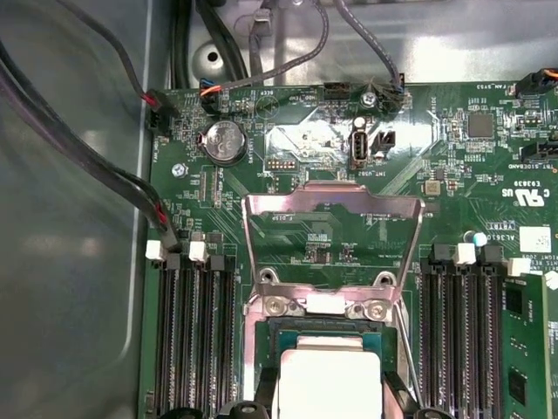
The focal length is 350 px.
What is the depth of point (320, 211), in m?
0.171
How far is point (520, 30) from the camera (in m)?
0.167
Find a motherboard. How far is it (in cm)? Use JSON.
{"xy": [467, 150], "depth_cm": 16.5}
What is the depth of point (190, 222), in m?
0.170
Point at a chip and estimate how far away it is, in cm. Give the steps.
Position in the image: (481, 122)
Endpoints: (467, 125), (493, 125)
Apparent span = 493 - 467 = 26 px
Actual span ≈ 1.2 cm
Depth = focal length · actual span / apparent span = 350 · 1.2 / 26 = 16.2 cm
